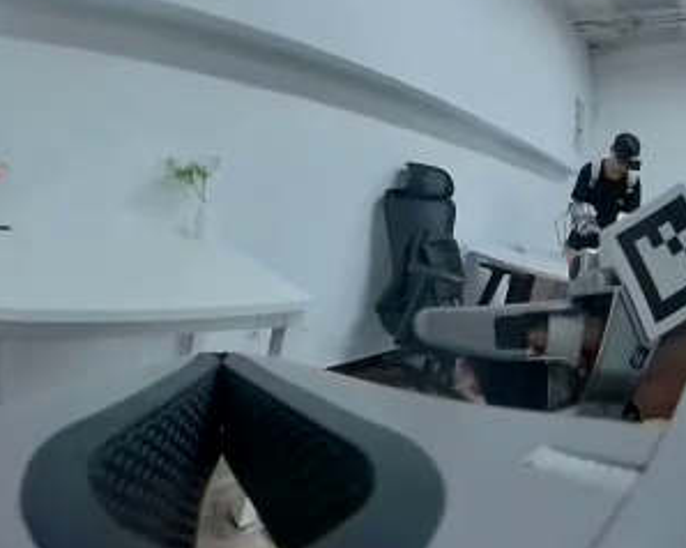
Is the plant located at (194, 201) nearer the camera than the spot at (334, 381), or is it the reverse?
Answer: Pretty sure it's the spot at (334, 381).
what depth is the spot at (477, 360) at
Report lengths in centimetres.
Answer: Its depth is about 24.9 cm.
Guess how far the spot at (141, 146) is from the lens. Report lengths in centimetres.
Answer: It's roughly 90.5 cm from the lens.
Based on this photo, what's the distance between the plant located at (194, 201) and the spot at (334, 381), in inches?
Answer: 45.0 in or so.
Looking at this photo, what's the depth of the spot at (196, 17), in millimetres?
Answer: 801 mm.
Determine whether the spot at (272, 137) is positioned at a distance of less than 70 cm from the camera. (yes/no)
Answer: no
